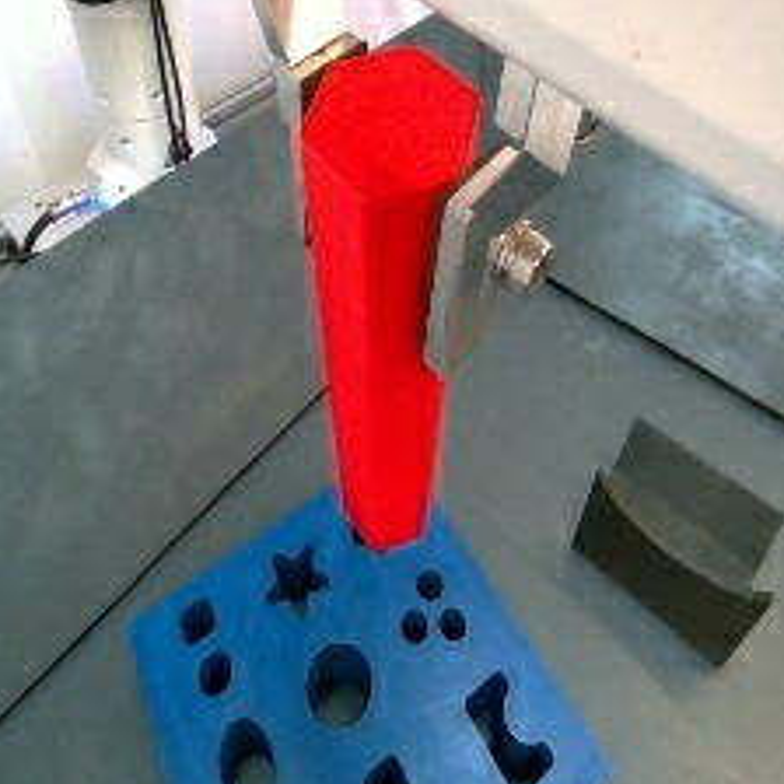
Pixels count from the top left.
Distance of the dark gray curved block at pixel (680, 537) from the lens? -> 452 millimetres
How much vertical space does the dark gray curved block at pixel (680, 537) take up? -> 64 millimetres
